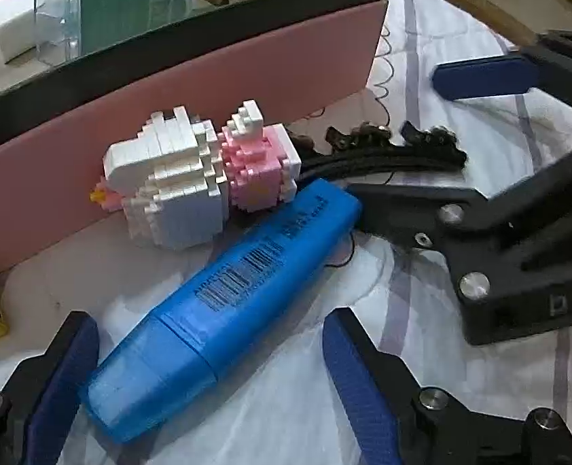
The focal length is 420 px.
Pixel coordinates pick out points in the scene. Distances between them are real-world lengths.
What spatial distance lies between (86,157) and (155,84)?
0.03 metres

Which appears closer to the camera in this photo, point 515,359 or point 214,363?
point 214,363

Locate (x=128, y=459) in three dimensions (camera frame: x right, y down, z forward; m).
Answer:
(-0.039, 0.062, 0.095)

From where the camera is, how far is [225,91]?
0.13m

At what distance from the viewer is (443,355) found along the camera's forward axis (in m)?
0.12

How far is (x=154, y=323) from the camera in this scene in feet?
0.33

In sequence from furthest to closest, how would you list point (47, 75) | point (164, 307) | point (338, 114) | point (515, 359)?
point (338, 114) > point (515, 359) > point (164, 307) > point (47, 75)

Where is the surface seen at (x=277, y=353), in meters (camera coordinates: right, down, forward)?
(-0.002, 0.035, 0.119)

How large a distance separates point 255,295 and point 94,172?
60 millimetres

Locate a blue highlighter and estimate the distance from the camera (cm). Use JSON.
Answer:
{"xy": [227, 305], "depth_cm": 10.8}

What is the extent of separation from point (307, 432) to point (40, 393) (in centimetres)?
7.0

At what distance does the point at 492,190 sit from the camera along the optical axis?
0.17m

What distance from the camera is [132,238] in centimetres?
13.2

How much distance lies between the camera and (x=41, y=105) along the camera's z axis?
0.288 feet

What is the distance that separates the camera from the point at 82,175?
4.43 inches

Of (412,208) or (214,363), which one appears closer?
(214,363)

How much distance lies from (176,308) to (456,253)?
0.08m

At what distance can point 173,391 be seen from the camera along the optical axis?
0.312ft
